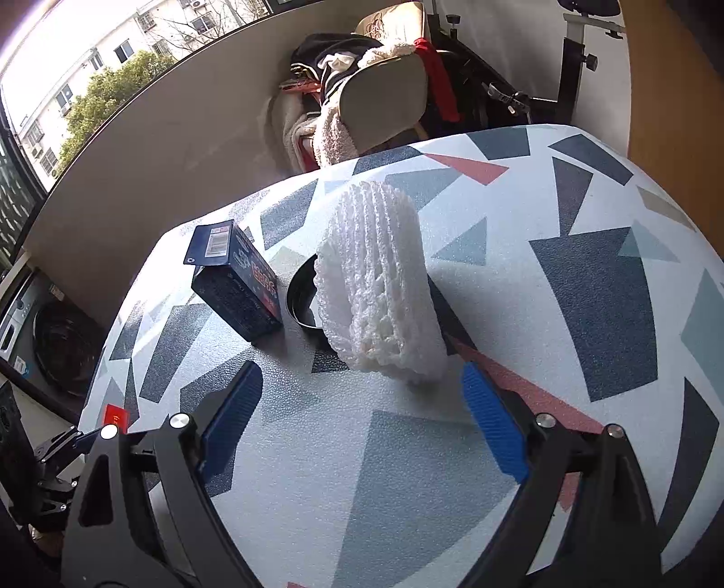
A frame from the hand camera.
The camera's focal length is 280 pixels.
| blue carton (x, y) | [240, 281] |
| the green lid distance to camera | not in this picture |
